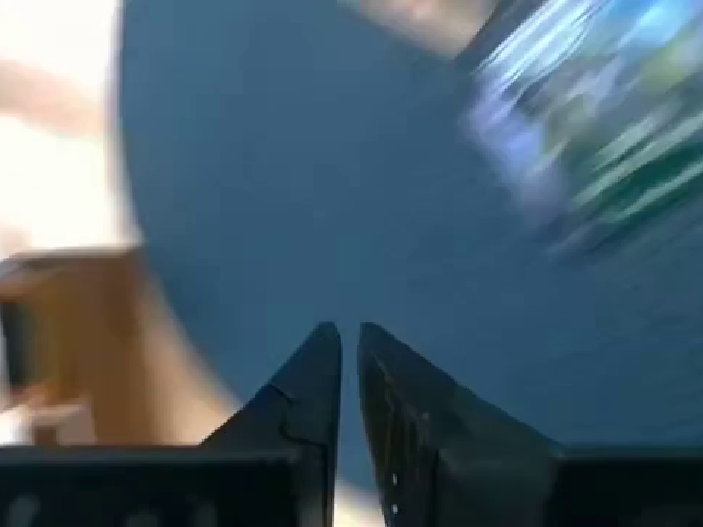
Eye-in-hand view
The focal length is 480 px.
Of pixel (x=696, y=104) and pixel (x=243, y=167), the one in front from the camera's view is pixel (x=696, y=104).
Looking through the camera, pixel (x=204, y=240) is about 9.3 inches away.
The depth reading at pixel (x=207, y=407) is 9.4 inches.
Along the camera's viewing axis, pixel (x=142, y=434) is 9.7 inches out.
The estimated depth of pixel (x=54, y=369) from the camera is 8.4 inches.
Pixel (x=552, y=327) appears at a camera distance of 5.9 inches.
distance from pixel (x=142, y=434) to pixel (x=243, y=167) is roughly 6.0 inches
